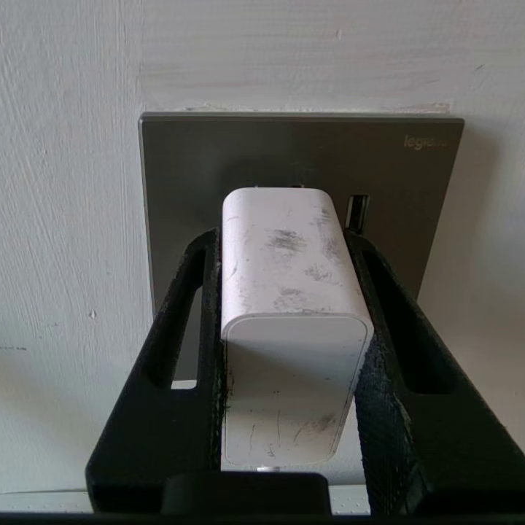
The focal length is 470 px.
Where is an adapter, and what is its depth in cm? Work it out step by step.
Position in the image: (292, 306)
Opposite edges: (221, 328), (373, 328)
Apparent span = 373 - 221 = 152 px
Physical span: about 2.9 cm
Depth = focal length * physical span / apparent span = 470 * 2.9 / 152 = 9.0 cm
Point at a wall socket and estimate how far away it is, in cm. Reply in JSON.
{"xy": [204, 160], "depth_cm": 12.3}
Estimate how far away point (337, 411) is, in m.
0.106
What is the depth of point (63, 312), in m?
0.153
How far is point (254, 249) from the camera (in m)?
0.100
